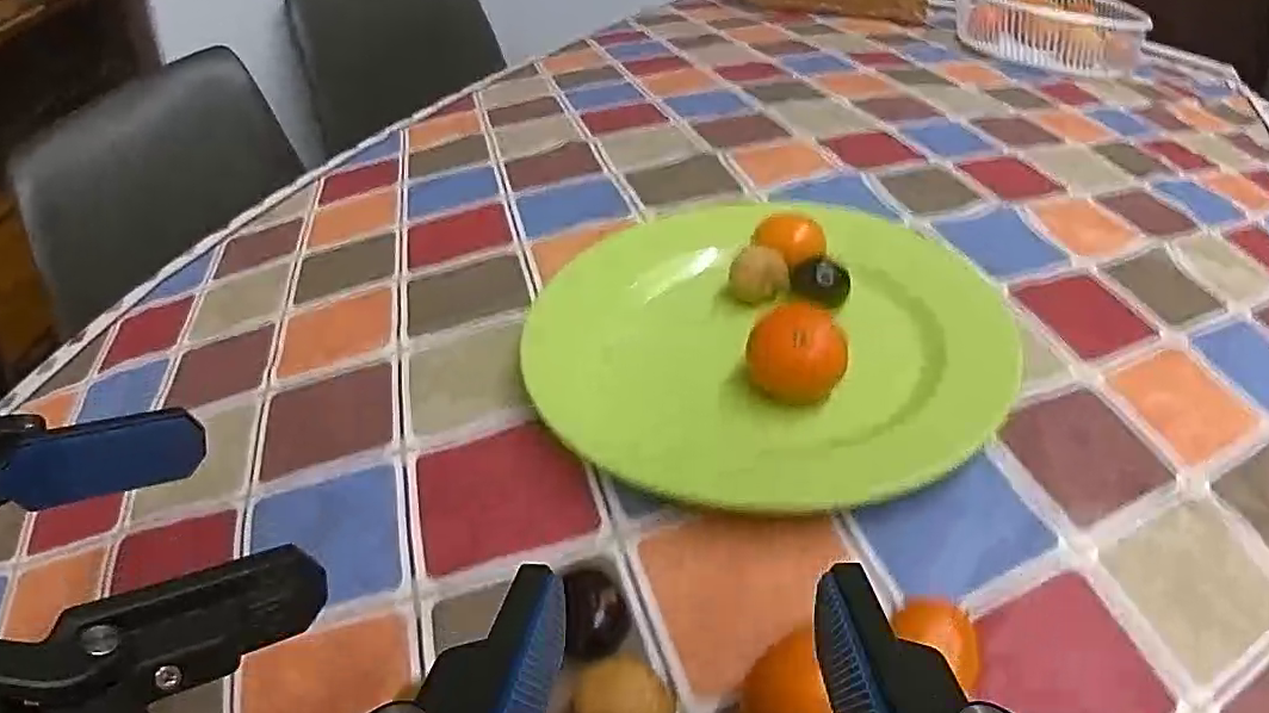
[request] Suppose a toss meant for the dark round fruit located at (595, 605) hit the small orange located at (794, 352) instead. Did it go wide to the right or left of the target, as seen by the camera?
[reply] Right.
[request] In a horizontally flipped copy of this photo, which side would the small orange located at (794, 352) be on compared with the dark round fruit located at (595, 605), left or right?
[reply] Left.
